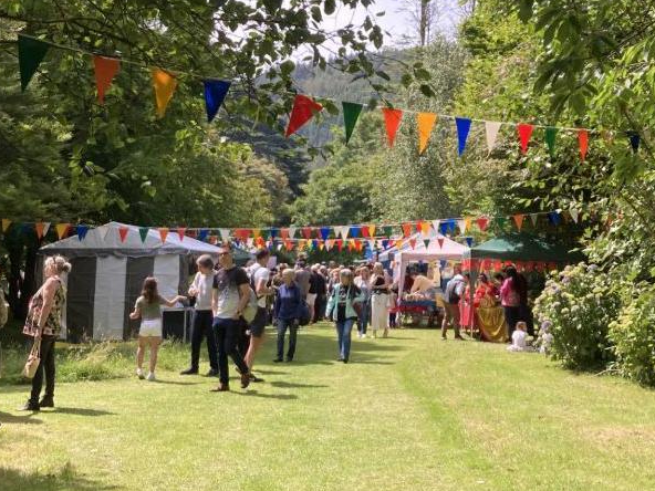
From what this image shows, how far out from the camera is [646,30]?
5.23m

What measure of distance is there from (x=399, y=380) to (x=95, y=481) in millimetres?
6693

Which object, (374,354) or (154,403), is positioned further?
(374,354)

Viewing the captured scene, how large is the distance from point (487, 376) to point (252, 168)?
5746cm

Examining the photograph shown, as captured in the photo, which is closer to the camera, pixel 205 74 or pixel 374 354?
pixel 205 74

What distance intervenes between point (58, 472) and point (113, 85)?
3.33 m

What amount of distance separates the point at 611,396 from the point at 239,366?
4584 mm

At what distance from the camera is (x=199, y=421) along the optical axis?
347 inches

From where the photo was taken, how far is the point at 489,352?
16.9 meters

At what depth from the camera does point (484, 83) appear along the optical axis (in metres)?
25.9

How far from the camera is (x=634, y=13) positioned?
726cm

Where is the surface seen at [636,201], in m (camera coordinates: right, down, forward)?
(2.91, -0.41, 8.55)

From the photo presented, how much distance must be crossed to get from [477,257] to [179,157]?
1318 centimetres

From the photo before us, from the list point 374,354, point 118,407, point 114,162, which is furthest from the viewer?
point 114,162

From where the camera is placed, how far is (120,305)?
1961 centimetres

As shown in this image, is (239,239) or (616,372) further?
(239,239)

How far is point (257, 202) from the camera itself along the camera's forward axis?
4959 cm

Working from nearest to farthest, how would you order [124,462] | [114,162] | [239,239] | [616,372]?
[124,462], [616,372], [114,162], [239,239]

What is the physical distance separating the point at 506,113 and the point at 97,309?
470 inches

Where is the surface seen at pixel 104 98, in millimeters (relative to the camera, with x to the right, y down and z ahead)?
(-1863, -1225, 7507)

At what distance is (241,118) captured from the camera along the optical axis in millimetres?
7938

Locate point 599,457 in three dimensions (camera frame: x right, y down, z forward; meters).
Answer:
(2.26, 1.76, 7.56)

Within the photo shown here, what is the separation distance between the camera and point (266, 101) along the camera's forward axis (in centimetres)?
696
